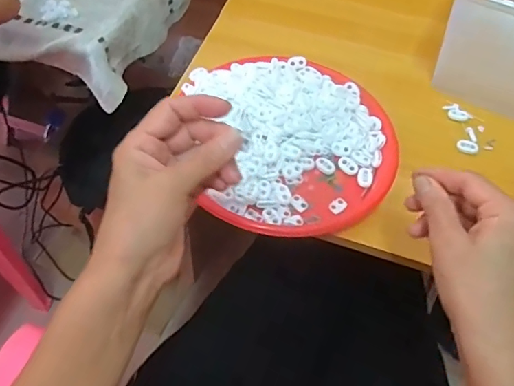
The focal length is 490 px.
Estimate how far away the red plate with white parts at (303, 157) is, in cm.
53.6
